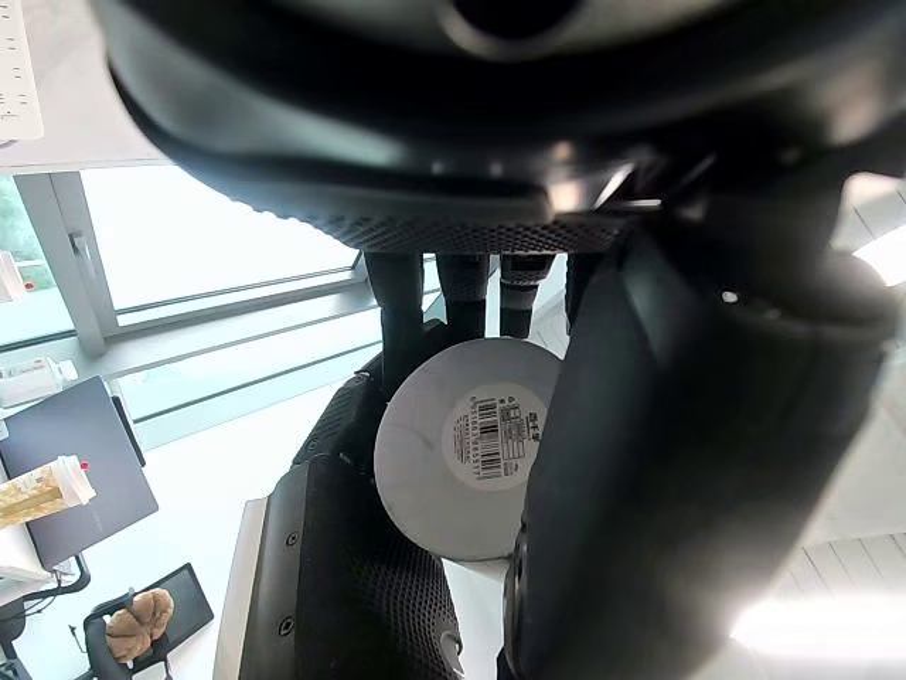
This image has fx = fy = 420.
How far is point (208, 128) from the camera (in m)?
0.05
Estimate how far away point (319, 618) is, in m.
0.11
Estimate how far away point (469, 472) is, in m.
0.11
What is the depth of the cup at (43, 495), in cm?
68.8
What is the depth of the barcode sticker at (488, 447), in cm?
10.6
